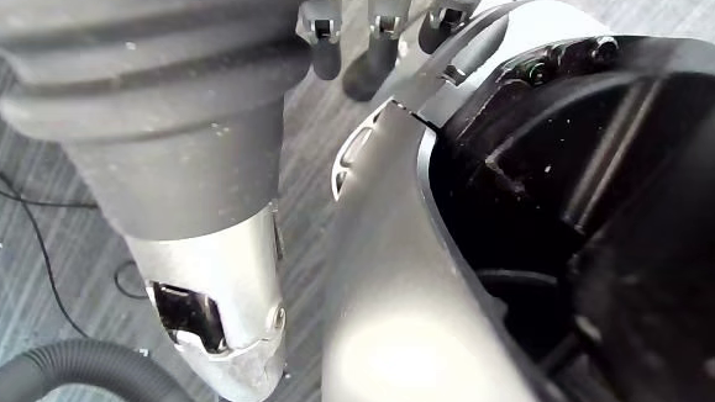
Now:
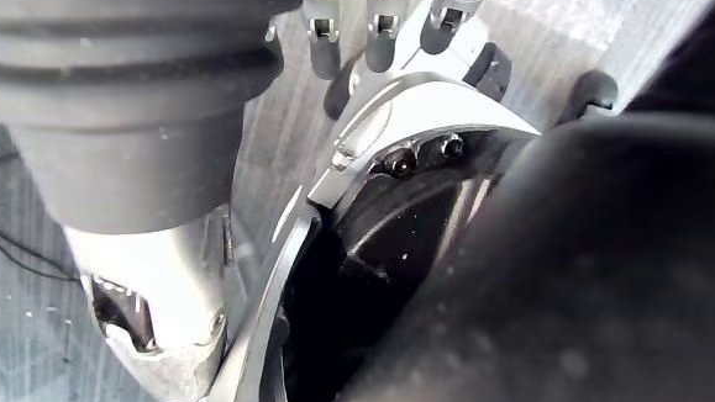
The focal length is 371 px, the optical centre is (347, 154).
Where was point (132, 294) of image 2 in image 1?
moved
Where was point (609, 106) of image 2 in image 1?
hidden
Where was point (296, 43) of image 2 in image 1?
hidden
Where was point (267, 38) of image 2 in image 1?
on the gripper
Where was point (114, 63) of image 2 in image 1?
moved
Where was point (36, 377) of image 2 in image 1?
out of view
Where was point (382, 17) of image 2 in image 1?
on the gripper
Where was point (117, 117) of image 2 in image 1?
moved
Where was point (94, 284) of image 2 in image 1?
on the gripper
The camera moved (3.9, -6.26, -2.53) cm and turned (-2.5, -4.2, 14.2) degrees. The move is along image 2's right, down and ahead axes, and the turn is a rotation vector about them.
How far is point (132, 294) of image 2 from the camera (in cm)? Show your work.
Same point in image 1: it moved, so can't triangulate
Depth ≈ 6.4 cm
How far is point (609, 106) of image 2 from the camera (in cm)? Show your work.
Same point in image 1: hidden, so can't triangulate
Depth ≈ 54.8 cm
